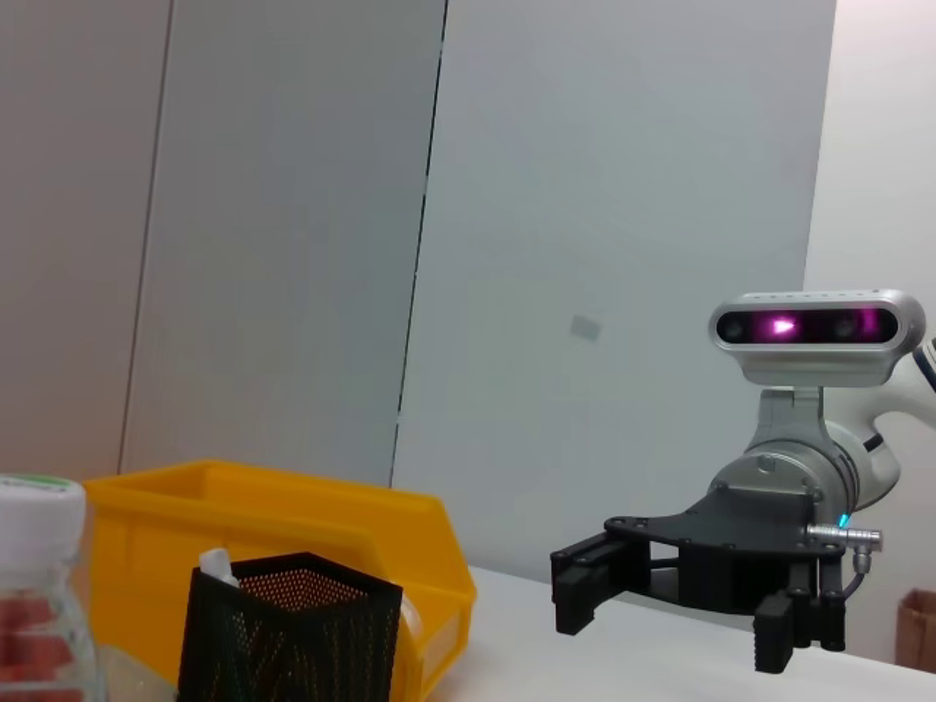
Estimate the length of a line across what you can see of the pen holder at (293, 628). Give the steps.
True size ≈ 9.7 cm
Edges: (185, 627), (398, 627)
Size in the image = 398 - 185 = 213 px
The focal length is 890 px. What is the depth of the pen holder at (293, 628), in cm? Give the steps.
Distance = focal length · true size / size in the image = 890 · 9.7 / 213 = 40.5 cm
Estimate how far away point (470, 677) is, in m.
0.62
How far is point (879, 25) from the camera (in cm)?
238.7
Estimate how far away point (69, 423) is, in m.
0.58
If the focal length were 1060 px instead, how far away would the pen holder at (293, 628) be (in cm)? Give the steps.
Distance = focal length · true size / size in the image = 1060 · 9.7 / 213 = 48.3 cm
